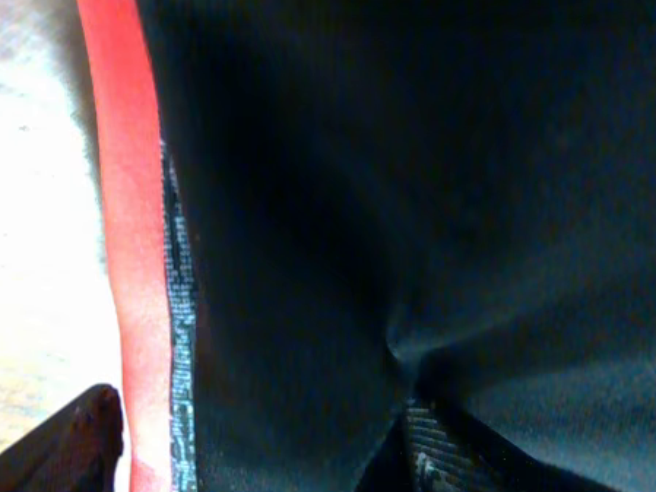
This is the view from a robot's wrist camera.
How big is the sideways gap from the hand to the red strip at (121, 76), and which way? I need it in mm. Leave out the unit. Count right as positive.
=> -21
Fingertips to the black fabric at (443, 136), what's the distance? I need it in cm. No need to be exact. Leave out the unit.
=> 6
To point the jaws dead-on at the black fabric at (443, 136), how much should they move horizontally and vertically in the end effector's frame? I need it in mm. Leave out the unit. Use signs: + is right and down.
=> (33, -52)
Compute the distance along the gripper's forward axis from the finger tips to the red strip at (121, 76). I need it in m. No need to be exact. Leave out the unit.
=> 0.01
